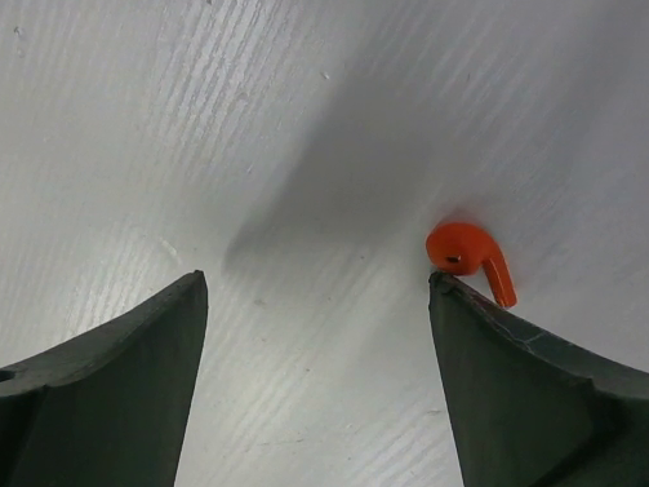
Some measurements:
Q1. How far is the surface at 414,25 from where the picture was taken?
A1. 4.7 inches

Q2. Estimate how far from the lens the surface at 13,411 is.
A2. 2.2 inches

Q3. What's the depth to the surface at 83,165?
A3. 6.0 inches

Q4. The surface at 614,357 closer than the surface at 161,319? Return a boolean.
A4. False

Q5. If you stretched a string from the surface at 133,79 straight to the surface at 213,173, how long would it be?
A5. 1.3 inches

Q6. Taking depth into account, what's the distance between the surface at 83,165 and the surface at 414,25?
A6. 4.2 inches

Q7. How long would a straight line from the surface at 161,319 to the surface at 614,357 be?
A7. 5.2 inches

